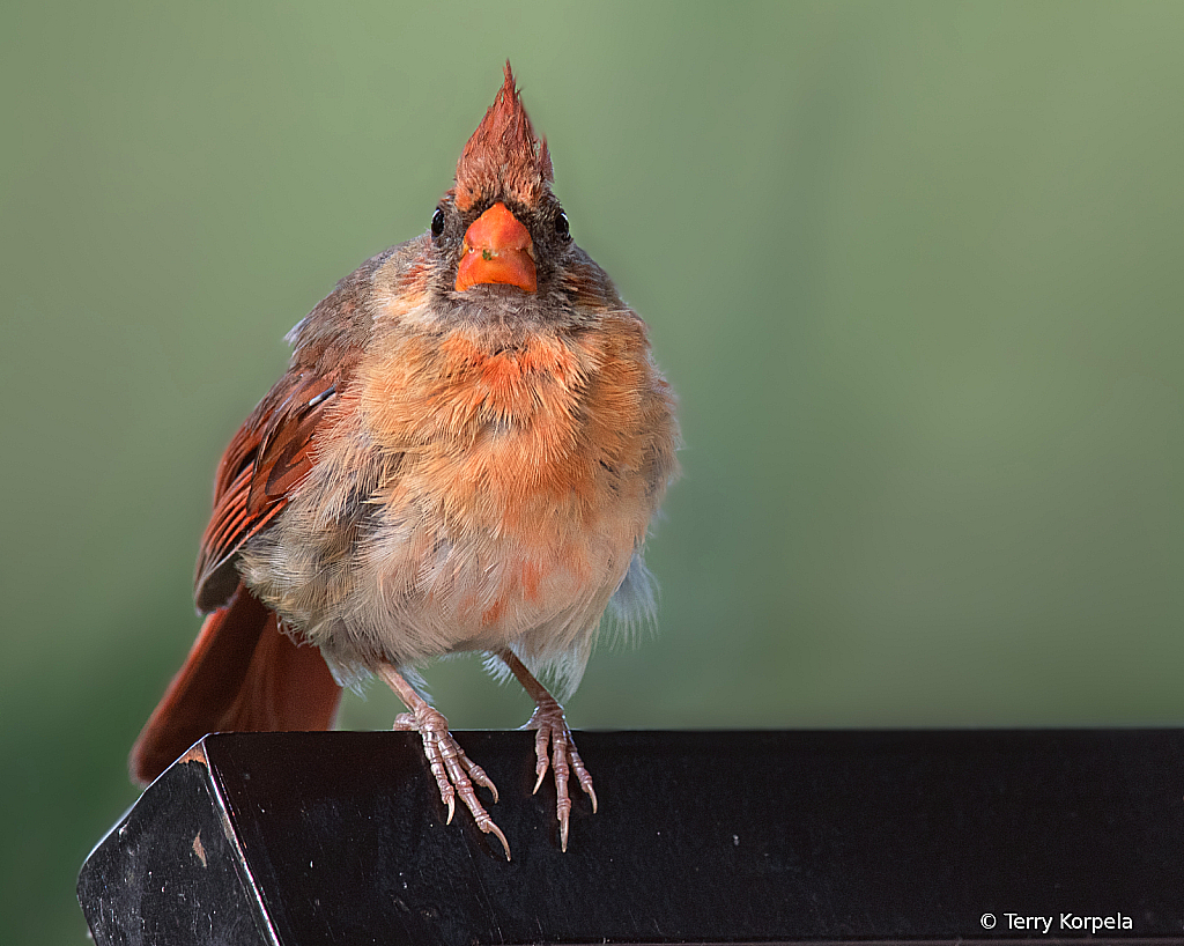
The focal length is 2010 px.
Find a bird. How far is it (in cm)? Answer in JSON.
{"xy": [438, 481], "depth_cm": 43.7}
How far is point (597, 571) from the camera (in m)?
0.454
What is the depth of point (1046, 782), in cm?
40.5
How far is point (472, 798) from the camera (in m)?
0.398
